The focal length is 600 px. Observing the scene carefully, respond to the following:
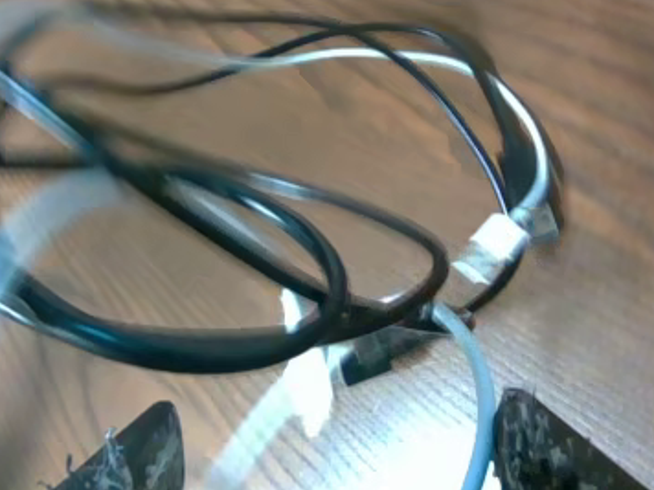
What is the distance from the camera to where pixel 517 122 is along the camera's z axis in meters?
0.256

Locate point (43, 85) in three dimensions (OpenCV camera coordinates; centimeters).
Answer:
(-23.6, -13.3, 49.0)

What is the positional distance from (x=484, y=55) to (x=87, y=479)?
0.826ft

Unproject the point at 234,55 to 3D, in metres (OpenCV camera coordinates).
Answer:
(-0.057, -0.116, 0.365)

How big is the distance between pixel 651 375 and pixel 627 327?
1.8 cm

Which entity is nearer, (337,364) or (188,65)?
(337,364)

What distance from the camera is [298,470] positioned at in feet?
0.942

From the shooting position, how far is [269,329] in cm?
31.2

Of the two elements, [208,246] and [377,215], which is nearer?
[377,215]

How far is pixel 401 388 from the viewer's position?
265 mm

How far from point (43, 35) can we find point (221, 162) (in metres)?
0.272

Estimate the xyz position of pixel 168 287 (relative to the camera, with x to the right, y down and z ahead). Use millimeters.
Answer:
(-96, 26, 361)

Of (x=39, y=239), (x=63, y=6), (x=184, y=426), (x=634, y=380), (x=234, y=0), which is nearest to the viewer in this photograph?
(x=634, y=380)

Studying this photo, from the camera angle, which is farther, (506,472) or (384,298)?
(384,298)

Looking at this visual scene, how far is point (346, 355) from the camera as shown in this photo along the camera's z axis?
0.928ft

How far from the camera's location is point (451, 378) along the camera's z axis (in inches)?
9.96

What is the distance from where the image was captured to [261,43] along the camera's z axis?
35.3 cm

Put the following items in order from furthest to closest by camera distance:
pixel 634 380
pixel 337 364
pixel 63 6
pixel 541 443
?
pixel 63 6 > pixel 337 364 > pixel 634 380 > pixel 541 443

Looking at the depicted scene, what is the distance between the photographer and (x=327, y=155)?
31.0cm

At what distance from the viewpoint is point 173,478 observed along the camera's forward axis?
0.093 meters

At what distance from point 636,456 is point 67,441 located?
0.338m

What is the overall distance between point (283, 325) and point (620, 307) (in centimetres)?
15.8

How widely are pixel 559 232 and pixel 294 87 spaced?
167 millimetres
